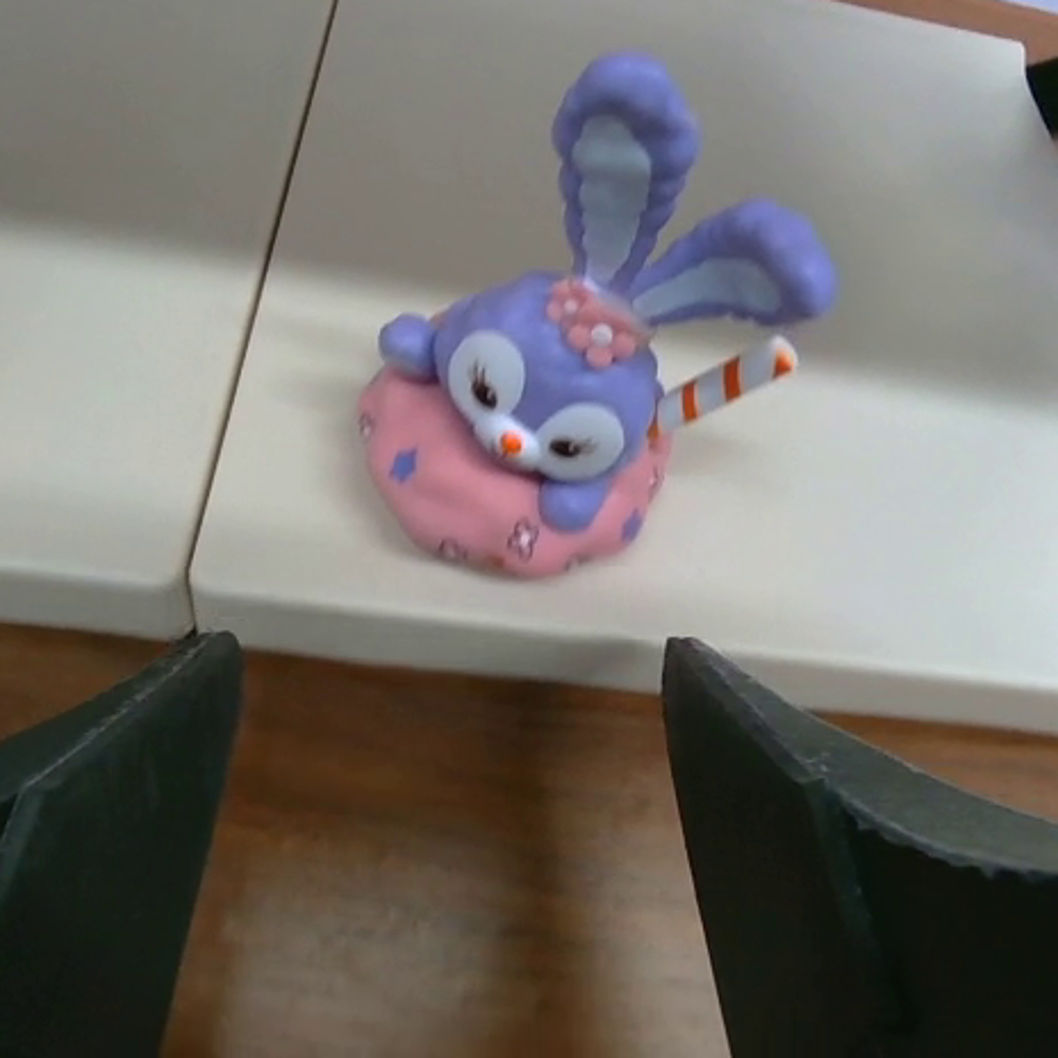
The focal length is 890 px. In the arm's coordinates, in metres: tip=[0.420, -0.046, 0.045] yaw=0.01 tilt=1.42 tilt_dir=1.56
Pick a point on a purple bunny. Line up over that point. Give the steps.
Purple bunny: pixel (542, 362)
Spot straight below the gripper: (430, 730)
Gap right in the picture ≈ 0.006 m
Gap up in the picture ≈ 0.026 m
Picture right, in the arm's axes = (cos(yaw), sin(yaw)) = (cos(0.01), sin(0.01)) = (1.000, 0.010)
Picture up, in the arm's axes = (-sin(yaw), cos(yaw)) = (-0.010, 1.000)
Move = gap right × picture right + gap up × picture up = 0.006 × (1.000, 0.010) + 0.026 × (-0.010, 1.000) = (0.006, 0.026) m
Target = tip + move = (0.420, -0.046) + (0.006, 0.026) = (0.426, -0.020) m
Length of the move = √(0.006² + 0.026²) = 0.027 m
Lined up before the move (within 0.02 m)? 0.027 ≥ 0.02, so no
